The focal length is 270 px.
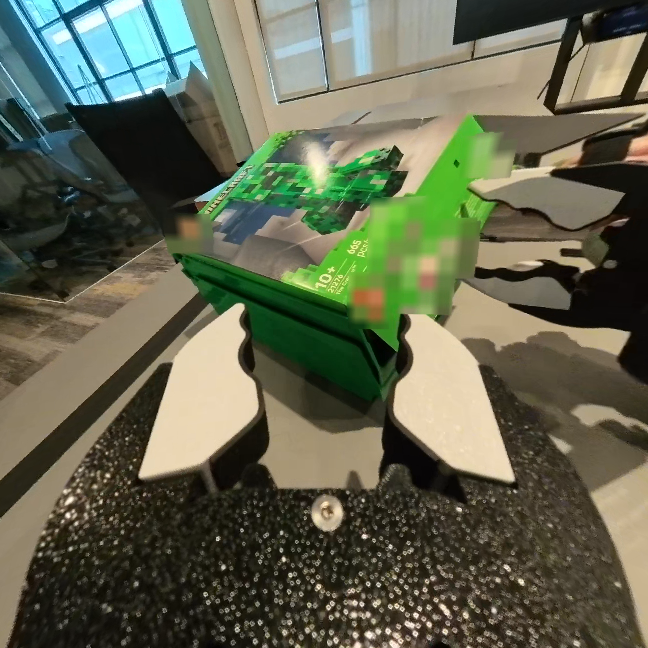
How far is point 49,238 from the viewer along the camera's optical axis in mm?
2100

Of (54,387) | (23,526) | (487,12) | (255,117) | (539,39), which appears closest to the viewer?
(23,526)

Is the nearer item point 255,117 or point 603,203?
point 603,203

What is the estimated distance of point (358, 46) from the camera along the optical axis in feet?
9.68

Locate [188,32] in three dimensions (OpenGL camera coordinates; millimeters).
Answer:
(-1626, 3494, -3263)

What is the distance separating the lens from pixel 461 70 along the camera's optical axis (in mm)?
2719

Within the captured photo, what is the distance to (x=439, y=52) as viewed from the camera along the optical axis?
2.75 meters

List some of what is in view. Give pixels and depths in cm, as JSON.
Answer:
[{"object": "green Lego box", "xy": [315, 217], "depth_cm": 25.1}, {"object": "counter", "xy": [567, 398], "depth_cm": 24.8}]

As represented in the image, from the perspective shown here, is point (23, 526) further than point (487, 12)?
No

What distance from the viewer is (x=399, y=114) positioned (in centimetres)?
108.7

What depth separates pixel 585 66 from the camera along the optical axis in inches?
91.86

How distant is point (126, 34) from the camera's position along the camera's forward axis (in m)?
3.52

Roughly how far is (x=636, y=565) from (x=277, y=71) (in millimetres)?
4575

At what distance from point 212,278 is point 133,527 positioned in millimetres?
293

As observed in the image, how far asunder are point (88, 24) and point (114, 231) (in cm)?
312.4

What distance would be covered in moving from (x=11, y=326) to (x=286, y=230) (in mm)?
2815

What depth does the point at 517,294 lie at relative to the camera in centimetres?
22.0

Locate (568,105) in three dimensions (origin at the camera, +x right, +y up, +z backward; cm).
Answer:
(163.8, 146.0, -181.9)
